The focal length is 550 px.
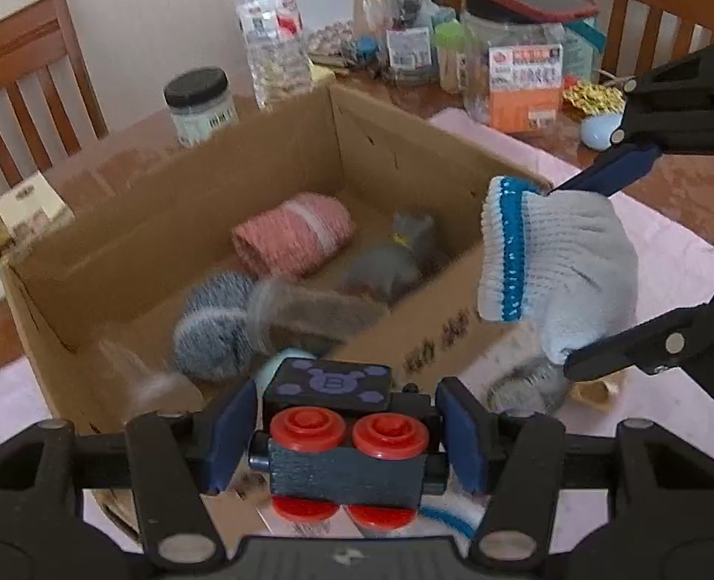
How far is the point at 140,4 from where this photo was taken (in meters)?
1.130

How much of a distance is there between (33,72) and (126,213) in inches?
37.16

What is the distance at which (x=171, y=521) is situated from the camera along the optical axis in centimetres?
6.7

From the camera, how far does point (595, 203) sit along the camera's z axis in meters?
0.205

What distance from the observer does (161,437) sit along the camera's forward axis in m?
0.092

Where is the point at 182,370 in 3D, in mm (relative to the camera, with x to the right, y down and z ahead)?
(-113, 53, 340)

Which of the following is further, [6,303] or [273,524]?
[6,303]

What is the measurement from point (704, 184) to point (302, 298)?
0.399m

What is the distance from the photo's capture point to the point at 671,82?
197 mm

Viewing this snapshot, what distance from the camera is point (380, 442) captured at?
121 mm

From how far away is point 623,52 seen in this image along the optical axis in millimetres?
996

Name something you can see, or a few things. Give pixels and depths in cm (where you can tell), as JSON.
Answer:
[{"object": "pink knitted roll", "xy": [292, 243], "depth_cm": 40.3}, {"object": "jar", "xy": [200, 107], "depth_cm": 53.1}, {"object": "blue-grey ball", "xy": [211, 338], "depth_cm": 33.4}, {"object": "water bottle", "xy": [270, 23]}, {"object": "open cardboard box", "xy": [178, 175], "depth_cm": 37.9}]

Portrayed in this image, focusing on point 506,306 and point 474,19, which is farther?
point 474,19

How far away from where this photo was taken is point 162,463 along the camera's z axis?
0.269ft

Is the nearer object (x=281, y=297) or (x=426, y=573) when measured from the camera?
(x=426, y=573)

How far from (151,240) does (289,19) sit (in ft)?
0.923

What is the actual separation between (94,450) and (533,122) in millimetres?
514

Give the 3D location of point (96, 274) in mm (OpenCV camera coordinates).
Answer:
(-192, -9, 370)
